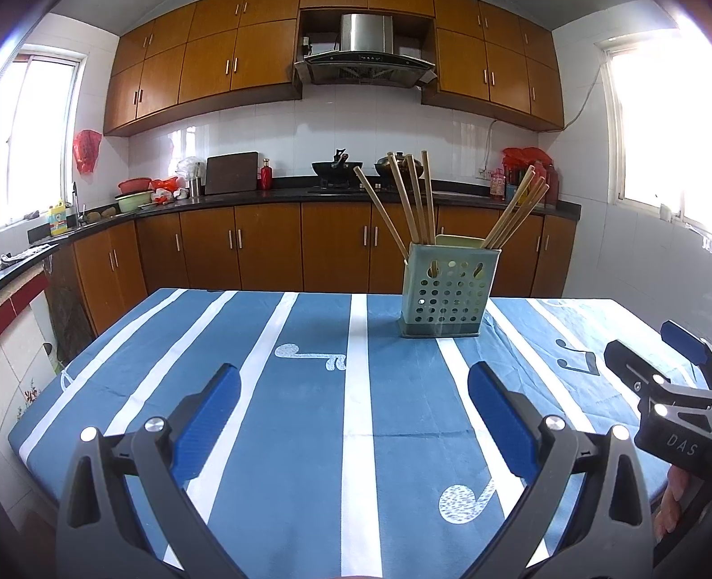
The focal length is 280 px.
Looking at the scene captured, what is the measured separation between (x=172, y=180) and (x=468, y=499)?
235.3 centimetres

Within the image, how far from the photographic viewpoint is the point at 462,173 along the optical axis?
1.874 metres

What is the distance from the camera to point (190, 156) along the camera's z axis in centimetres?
165.5

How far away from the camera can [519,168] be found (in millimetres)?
1703

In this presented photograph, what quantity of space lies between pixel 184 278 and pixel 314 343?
150.5cm

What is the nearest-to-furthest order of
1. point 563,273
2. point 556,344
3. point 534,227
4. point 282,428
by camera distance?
point 282,428 → point 556,344 → point 534,227 → point 563,273

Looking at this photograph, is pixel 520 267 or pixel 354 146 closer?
pixel 520 267

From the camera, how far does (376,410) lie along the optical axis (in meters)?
0.265

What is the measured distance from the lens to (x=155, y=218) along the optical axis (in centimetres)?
132.2

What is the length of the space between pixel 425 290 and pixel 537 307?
322 millimetres

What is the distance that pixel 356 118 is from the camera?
1696 millimetres

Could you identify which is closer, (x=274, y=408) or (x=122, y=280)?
(x=274, y=408)

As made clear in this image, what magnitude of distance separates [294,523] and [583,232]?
85.41 inches

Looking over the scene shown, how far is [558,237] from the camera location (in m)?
1.511

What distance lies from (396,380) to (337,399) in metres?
0.074

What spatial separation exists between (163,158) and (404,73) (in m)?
1.936

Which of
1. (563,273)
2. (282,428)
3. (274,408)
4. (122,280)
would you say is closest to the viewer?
(282,428)

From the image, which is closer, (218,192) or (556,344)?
(556,344)

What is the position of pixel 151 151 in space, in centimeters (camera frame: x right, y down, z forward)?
(-171.6, -116.5, 162.4)

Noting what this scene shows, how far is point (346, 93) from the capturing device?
1.616m

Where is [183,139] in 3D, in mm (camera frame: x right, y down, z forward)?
(-1370, -1195, 1631)

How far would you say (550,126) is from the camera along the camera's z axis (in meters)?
1.458

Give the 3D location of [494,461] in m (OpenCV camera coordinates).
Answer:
(0.127, 0.158, 0.194)
